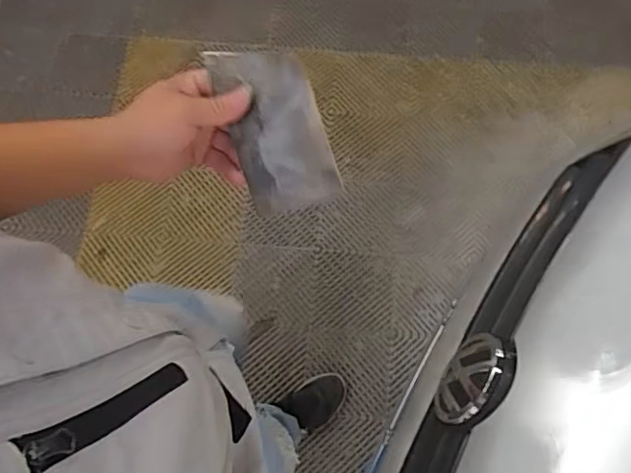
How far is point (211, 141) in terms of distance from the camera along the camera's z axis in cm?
47.6

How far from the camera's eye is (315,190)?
17.89 inches

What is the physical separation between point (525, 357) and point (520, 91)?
1.133 meters

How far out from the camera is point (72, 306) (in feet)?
1.178

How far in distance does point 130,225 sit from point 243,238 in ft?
0.963

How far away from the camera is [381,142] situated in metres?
1.585

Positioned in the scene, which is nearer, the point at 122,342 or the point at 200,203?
the point at 122,342

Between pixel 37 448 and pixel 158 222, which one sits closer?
pixel 37 448

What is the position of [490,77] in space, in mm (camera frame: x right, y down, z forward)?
(511, -465, 1622)

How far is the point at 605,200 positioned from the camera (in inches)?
28.35

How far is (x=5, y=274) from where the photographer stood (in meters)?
0.326

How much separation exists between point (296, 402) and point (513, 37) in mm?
1270

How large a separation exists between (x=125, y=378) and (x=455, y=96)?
147.2 cm

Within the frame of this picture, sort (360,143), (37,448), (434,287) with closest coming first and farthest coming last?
(37,448) → (434,287) → (360,143)

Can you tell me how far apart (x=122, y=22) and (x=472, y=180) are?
112.4cm

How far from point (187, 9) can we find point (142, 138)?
58.43 inches

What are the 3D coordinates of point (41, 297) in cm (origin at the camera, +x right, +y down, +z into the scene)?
(-15.8, 3.6, 34.3)

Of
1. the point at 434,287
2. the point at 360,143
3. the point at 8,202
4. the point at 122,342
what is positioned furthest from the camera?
the point at 360,143

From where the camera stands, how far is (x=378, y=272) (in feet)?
4.799

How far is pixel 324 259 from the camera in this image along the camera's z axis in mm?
1480

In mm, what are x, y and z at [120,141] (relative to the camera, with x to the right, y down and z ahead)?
(-146, -72, 444)

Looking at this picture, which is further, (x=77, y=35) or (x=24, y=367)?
(x=77, y=35)

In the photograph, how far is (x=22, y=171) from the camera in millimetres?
437
